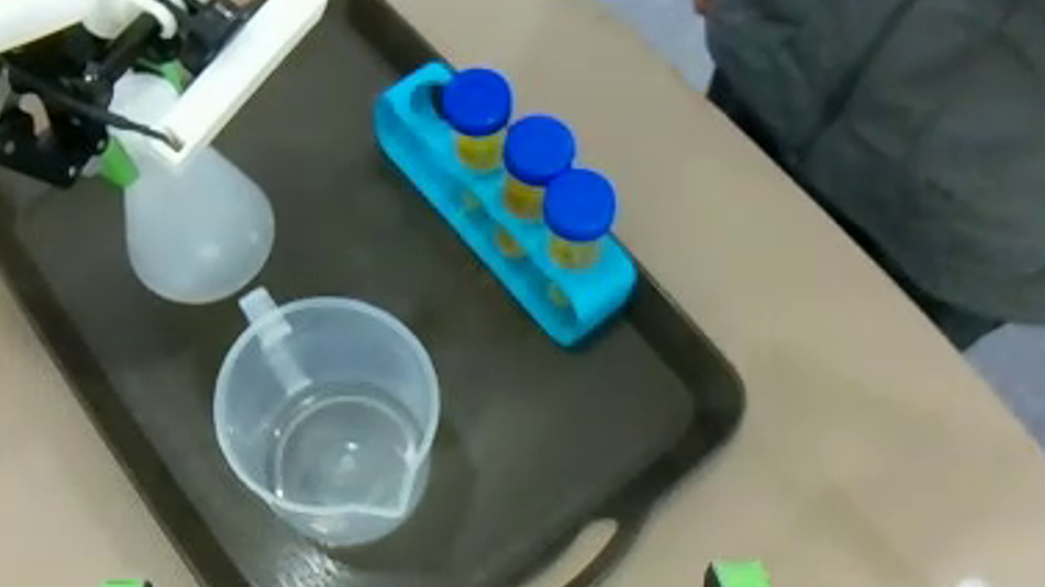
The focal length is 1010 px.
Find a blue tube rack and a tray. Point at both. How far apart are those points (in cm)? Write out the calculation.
Blue tube rack: pixel (566, 303), depth ≈ 52.2 cm
Tray: pixel (561, 441), depth ≈ 53.0 cm
Gap in the image plane ≈ 7.4 cm
Depth gap = 53.0 - 52.2 = 0.8 cm
Straight-line distance = sqrt(gap in the image plane^2 + depth gap^2) = sqrt(7.4^2 + 0.8^2) = 7.4 cm
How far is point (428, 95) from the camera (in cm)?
55.7
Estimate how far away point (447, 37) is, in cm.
63.7
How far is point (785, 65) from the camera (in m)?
0.654
